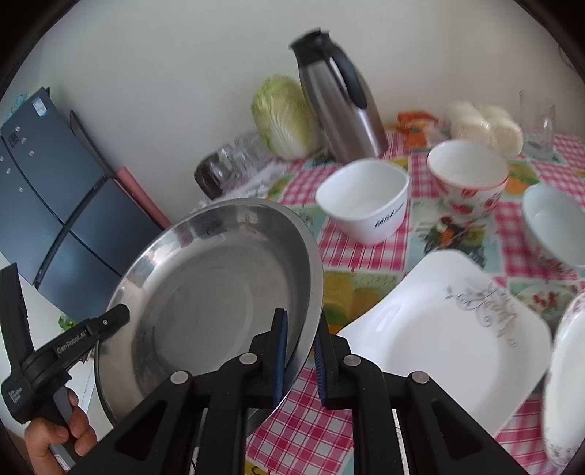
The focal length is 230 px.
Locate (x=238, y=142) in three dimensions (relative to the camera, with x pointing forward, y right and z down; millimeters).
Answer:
(614, -179, -356)

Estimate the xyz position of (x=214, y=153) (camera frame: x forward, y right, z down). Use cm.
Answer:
(57.9, -24.1, -30.6)

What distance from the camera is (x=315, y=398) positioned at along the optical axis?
0.612ft

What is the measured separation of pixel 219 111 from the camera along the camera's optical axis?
62.0 centimetres

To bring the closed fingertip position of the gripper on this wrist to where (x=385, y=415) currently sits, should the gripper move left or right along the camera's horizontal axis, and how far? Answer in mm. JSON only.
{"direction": "right", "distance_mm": 24}

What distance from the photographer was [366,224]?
0.755 feet

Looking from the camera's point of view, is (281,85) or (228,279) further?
(281,85)

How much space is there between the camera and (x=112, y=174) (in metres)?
1.018

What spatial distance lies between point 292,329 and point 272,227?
83mm

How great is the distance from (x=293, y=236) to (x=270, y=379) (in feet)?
0.339

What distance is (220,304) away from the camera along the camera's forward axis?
0.167 m

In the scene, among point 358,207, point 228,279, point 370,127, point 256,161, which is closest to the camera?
point 228,279

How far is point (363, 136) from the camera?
0.364 m

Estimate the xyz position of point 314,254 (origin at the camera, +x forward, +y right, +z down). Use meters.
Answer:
(0.127, 0.010, -0.002)

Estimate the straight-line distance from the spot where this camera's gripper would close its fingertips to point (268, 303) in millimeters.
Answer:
33

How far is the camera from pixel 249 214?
0.635 feet

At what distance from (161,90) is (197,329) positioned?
36.98 inches

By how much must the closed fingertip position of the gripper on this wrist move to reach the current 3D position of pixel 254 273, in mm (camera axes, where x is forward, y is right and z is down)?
(44, -34, -24)

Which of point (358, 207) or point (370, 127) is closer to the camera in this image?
point (358, 207)

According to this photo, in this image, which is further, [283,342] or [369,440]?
[283,342]

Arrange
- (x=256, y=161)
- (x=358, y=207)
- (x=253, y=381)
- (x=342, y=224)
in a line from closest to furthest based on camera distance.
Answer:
(x=253, y=381) < (x=342, y=224) < (x=358, y=207) < (x=256, y=161)

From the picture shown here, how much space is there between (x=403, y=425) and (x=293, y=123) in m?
0.508

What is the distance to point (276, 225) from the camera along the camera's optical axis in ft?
0.567

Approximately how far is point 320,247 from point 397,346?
0.568 feet

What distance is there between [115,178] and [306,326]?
1.596 metres

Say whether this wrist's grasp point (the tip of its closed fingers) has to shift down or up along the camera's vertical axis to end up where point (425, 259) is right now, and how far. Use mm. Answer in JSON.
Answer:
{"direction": "up", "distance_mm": 34}

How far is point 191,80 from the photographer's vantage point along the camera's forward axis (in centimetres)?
52.6
